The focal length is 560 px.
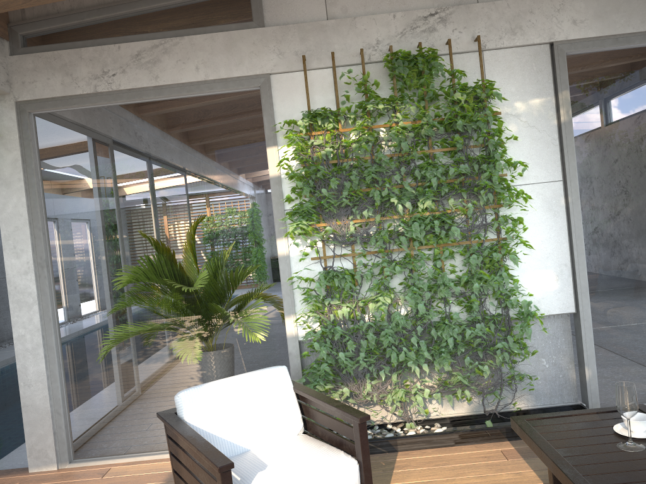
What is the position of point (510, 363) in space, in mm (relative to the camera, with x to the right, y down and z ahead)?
(1302, 845, 3893)

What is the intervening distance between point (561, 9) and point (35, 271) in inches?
163

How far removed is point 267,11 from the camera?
3.96 metres

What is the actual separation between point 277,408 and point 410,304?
3.86ft

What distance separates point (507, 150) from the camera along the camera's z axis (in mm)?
3951

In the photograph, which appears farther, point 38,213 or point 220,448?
point 38,213

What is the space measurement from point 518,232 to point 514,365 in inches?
38.9

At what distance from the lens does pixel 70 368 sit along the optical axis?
4.06 meters

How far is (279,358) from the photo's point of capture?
403cm

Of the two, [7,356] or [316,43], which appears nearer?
[316,43]

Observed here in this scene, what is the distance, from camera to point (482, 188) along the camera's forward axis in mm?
3799

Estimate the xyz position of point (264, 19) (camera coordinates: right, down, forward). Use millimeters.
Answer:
(-413, -1578, 3958)

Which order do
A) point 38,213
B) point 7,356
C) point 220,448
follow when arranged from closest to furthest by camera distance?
point 220,448, point 38,213, point 7,356

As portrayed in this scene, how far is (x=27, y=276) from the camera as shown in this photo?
399 cm

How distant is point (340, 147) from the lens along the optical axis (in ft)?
12.5

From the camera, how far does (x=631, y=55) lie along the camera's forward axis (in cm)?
394

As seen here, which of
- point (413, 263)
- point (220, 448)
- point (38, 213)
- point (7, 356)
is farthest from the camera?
point (7, 356)

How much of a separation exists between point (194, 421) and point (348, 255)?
60.4 inches

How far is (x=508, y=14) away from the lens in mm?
3894

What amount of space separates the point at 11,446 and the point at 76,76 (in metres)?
3.28

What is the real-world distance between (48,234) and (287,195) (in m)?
1.77

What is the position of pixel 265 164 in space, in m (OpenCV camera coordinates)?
(-0.41, -0.55, 4.00)

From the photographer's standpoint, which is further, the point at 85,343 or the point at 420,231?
the point at 85,343
